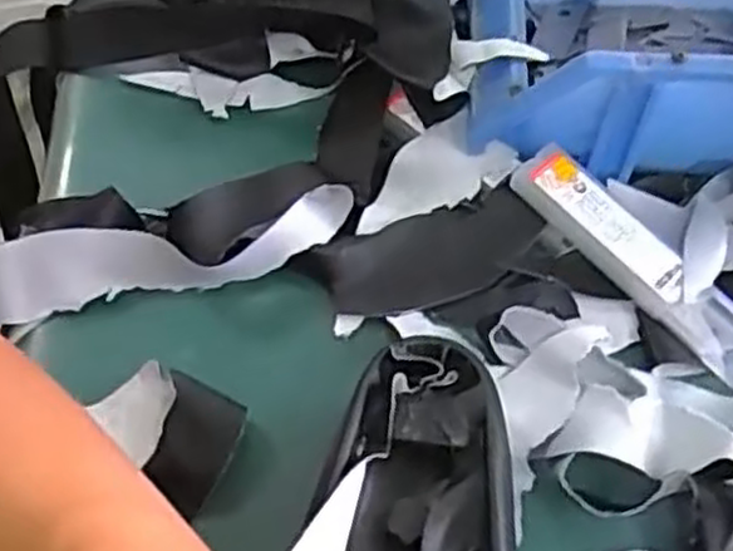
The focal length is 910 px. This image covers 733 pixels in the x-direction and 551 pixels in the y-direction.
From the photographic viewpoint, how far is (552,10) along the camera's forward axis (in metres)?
0.44

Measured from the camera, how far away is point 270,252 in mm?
356

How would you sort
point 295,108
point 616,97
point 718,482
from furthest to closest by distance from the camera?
point 295,108, point 616,97, point 718,482

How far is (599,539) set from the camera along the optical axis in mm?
316

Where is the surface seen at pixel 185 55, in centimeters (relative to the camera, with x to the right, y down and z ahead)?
(-8.5, -10.3, 42.2)

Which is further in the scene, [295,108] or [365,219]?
[295,108]

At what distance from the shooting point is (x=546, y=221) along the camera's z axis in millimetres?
369

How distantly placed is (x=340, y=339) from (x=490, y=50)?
0.14 metres

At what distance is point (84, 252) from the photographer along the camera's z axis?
35.8 cm

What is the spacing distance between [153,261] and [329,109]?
0.12 metres

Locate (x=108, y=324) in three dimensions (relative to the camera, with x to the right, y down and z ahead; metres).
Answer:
(-0.101, 0.019, 0.361)

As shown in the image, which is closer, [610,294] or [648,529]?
[648,529]

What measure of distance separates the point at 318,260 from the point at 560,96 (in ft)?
0.38

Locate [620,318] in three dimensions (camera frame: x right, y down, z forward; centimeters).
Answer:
(10.0, 1.6, 35.8)

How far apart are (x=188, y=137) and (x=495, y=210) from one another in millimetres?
142

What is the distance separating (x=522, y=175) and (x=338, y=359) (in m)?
0.11

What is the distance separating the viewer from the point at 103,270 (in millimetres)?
358

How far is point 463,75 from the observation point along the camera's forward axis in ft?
1.27

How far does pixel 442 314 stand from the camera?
36.1cm

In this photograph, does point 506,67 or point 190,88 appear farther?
point 190,88

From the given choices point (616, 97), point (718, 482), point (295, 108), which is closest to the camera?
point (718, 482)

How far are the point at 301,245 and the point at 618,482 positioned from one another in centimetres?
14.8

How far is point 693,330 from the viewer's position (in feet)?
1.15
